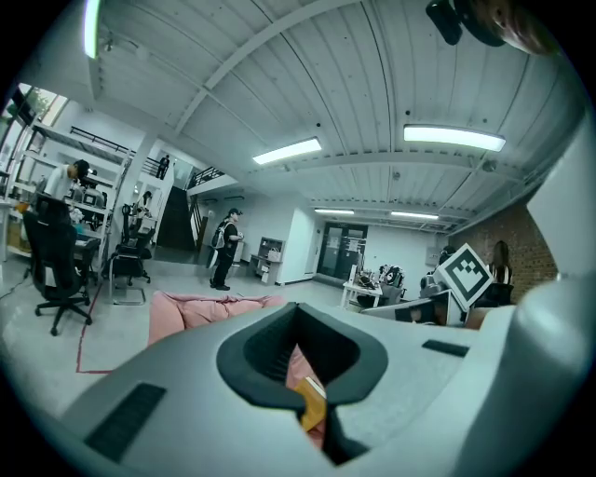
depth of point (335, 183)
3.20 m
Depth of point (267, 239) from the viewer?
4.20 m
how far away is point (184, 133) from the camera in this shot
1.95 m
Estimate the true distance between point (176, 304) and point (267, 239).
3.81 m
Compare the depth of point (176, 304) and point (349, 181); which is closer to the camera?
point (176, 304)
